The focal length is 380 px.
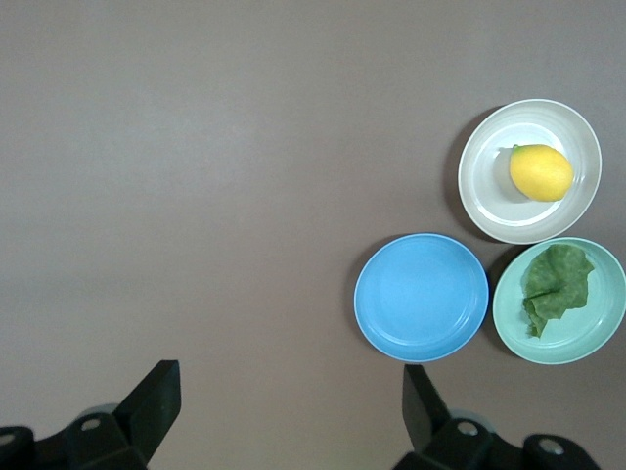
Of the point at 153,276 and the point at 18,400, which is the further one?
the point at 18,400

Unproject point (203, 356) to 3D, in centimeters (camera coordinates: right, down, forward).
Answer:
(-17.8, 18.7, 60.0)

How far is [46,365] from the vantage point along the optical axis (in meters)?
0.60

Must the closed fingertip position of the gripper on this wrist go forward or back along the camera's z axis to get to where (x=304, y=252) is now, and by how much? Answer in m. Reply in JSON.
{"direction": "forward", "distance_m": 0.402}

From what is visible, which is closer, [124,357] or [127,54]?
[127,54]

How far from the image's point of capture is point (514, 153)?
51.2cm

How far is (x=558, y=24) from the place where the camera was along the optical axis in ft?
1.66

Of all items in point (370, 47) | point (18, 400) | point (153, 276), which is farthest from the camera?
point (18, 400)

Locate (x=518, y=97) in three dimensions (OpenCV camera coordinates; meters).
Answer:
(0.282, -0.197, 0.523)

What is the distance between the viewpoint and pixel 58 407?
0.62m

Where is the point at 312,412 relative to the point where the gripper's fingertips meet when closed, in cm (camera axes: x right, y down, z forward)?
(0.4, 22.1, 45.3)

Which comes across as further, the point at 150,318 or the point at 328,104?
the point at 150,318

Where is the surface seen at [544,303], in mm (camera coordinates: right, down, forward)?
(343, 96, 566)

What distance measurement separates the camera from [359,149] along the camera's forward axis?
21.18 inches

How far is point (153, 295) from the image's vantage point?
58.1 cm

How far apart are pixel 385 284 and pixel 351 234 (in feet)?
0.30

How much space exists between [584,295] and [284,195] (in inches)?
18.64

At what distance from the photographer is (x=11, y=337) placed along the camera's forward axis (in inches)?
23.41

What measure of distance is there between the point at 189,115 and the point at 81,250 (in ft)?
0.86

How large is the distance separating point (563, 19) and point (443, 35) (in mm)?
161

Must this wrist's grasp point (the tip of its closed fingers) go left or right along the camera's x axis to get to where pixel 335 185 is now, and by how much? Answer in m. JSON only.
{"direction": "right", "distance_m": 0.039}

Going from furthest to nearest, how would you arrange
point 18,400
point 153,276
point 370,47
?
1. point 18,400
2. point 153,276
3. point 370,47

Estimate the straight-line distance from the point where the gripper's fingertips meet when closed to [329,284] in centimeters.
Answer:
41.3

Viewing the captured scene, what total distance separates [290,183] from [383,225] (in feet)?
0.49

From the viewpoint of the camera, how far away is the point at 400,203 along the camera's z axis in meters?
0.55

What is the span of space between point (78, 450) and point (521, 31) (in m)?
0.63

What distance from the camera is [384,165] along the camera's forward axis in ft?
1.78
